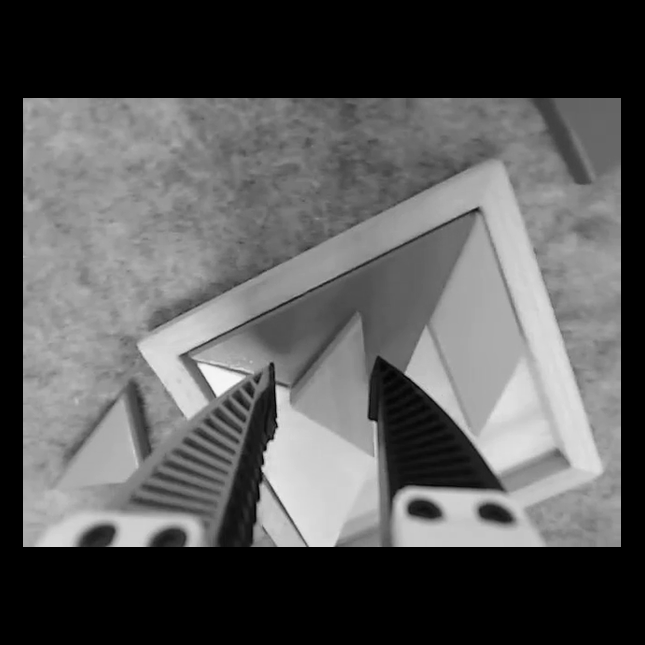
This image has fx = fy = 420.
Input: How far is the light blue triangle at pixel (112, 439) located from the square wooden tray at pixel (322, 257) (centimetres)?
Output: 9
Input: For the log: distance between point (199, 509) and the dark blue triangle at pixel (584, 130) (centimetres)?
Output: 12
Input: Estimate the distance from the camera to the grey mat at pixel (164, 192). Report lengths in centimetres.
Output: 12
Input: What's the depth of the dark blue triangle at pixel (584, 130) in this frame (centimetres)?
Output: 10
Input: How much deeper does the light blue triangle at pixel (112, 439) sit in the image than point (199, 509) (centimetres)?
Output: 6
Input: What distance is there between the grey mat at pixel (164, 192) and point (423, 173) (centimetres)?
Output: 7
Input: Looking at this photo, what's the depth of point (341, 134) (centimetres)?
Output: 11
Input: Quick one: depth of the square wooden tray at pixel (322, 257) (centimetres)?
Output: 11
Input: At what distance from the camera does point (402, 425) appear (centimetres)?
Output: 10
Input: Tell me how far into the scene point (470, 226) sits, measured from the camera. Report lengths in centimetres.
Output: 11
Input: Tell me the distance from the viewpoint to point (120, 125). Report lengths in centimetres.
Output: 11
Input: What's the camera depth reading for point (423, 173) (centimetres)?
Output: 11
